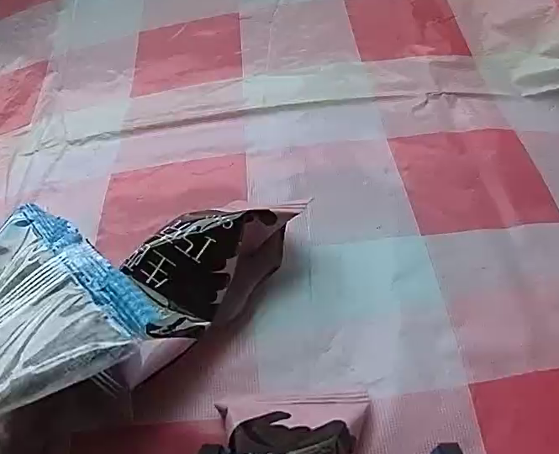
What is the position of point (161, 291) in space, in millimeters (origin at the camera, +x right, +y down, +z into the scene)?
(-33, 17, 142)

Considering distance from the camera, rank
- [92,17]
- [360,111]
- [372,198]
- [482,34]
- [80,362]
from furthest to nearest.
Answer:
[92,17]
[482,34]
[360,111]
[372,198]
[80,362]

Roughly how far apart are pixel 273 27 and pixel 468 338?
19.0 centimetres

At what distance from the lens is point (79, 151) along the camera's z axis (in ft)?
0.72

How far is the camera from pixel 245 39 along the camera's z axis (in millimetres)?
256

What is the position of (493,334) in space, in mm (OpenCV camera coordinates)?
(63, 30, 140)

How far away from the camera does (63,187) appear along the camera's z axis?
0.21 metres

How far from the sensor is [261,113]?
0.725 ft

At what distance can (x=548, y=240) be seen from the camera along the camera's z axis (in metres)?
0.16

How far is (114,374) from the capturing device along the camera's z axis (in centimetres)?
12.1

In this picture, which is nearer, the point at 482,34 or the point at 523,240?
the point at 523,240

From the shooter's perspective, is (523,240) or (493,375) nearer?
(493,375)

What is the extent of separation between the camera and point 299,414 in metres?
0.12

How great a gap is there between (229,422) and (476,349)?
72 mm

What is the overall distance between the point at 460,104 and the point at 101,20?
207mm

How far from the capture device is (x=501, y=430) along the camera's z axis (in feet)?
0.39

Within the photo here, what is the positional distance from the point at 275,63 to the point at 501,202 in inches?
4.98

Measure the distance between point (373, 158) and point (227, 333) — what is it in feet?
0.30

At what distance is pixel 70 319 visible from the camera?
0.11 meters

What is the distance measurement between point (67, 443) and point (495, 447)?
11.7 cm

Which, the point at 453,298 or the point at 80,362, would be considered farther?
the point at 453,298

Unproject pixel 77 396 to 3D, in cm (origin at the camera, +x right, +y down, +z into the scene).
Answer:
(-6.0, 4.7, 13.7)

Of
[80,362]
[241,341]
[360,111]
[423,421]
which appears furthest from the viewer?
[360,111]
